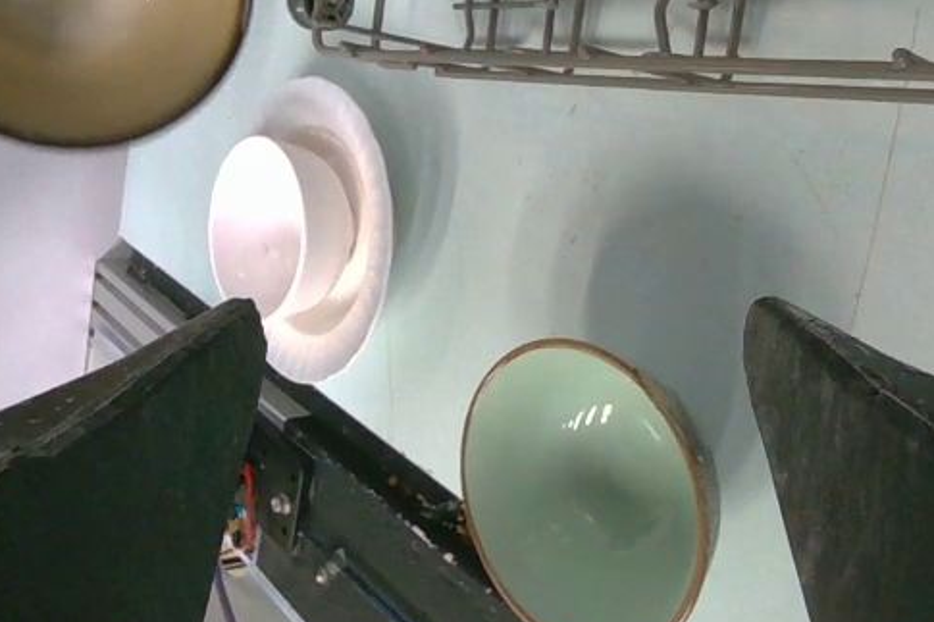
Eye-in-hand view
fingertip-to-white bowl at (x=278, y=210) distance: 39.9 centimetres
the pale green bowl at (x=590, y=486) sideways distance from gripper: Right 3.9 centimetres
